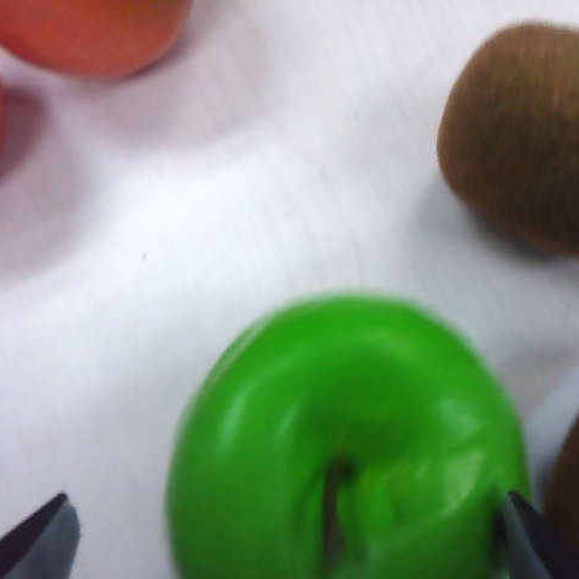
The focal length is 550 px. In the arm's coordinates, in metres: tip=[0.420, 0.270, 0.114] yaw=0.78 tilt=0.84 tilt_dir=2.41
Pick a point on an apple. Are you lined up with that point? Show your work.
Apple: at (351, 440)
Going straight down, the gripper lands at: (291, 498)
Error right in the picture ≈ 0.011 m
Error up in the picture ≈ 0.010 m
Picture right, in the arm's axes = (cos(yaw), sin(yaw)) = (cos(0.78), sin(0.78)) = (0.711, 0.703)
Picture up, in the arm's axes = (-sin(yaw), cos(yaw)) = (-0.703, 0.711)
Move = error right × picture right + error up × picture up = 0.011 × (0.711, 0.703) + 0.010 × (-0.703, 0.711) = (0.001, 0.015) m
Goal = tip + move = (0.420, 0.270) + (0.001, 0.015) = (0.421, 0.285) m
Distance to move = √(0.001² + 0.015²) = 0.015 m
Lined up (within 0.02 m)? 0.015 < 0.02, so yes
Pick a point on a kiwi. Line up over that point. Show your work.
Kiwi: at (578, 138)
Going straight down, the gripper lands at: (291, 498)
Error right in the picture ≈ 0.065 m
Error up in the picture ≈ 0.082 m
Picture right, in the arm's axes = (cos(yaw), sin(yaw)) = (cos(0.78), sin(0.78)) = (0.711, 0.703)
Picture up, in the arm's axes = (-sin(yaw), cos(yaw)) = (-0.703, 0.711)
Move = error right × picture right + error up × picture up = 0.065 × (0.711, 0.703) + 0.082 × (-0.703, 0.711) = (-0.011, 0.104) m
Goal = tip + move = (0.420, 0.270) + (-0.011, 0.104) = (0.409, 0.374) m
Distance to move = √((-0.011)² + 0.104²) = 0.105 m
Already lined up (within 0.02 m)? 0.105 ≥ 0.02, so no
